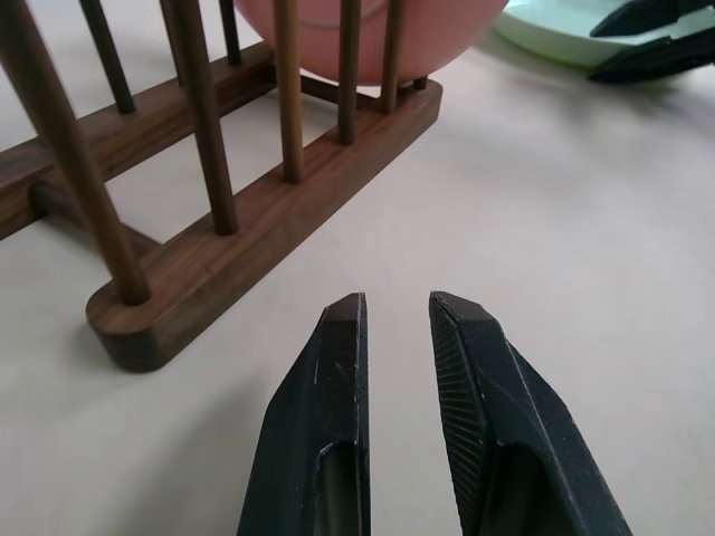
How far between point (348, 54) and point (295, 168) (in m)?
0.05

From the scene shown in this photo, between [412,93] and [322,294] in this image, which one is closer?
[322,294]

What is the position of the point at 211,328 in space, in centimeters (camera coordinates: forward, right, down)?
(14.4, -4.7, 1.9)

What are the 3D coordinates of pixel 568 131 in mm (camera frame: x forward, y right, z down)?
(247, 119, -79)

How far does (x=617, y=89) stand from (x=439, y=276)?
228mm

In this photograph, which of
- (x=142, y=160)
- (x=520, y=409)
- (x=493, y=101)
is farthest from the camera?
(x=493, y=101)

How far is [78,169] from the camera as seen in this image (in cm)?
9.9

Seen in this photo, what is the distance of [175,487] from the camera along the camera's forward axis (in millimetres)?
108

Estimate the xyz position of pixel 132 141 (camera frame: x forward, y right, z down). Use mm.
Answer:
(202, -104, -60)

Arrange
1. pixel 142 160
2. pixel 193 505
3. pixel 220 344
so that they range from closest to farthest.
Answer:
pixel 193 505 → pixel 220 344 → pixel 142 160

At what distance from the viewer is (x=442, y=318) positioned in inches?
3.36

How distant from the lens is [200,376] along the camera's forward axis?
131 millimetres

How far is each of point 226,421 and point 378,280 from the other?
0.231 feet

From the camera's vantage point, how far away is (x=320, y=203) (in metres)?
0.18

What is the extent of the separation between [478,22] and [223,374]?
0.605ft

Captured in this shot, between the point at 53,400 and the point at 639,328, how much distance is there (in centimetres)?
18.7

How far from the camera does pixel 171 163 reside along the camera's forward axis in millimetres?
209

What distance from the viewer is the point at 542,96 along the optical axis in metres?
0.28

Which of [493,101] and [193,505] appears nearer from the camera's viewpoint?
[193,505]

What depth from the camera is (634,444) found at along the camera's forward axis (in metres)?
0.12

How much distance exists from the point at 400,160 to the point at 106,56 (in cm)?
13.7

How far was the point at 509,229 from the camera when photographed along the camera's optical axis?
185mm

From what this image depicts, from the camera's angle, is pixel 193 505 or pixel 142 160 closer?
pixel 193 505
